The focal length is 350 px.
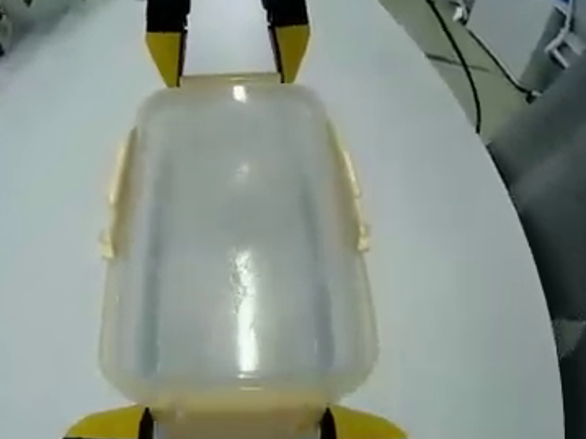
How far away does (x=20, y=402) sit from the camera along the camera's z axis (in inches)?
5.54

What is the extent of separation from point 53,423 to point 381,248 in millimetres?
238

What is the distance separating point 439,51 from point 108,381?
251.5 centimetres

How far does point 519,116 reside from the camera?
0.28 meters

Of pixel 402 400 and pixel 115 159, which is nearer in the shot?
pixel 402 400

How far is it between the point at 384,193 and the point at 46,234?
0.829 feet

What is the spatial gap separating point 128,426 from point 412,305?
180mm

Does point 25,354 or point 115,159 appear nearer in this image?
point 25,354

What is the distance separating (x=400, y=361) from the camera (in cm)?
18.9

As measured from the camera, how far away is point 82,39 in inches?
13.92

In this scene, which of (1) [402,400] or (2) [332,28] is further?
(2) [332,28]

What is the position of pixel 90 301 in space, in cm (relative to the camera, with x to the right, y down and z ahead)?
(-12.5, 5.0, 18.4)

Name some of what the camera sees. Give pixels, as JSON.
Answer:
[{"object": "side latches", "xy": [351, 198]}]

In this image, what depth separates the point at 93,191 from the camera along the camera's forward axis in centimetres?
22.7

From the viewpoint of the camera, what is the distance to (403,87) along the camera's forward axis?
335 mm

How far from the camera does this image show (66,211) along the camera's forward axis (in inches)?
8.49

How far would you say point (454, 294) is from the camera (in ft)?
0.71

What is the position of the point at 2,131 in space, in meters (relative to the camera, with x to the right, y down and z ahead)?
(-0.295, -0.103, 0.257)
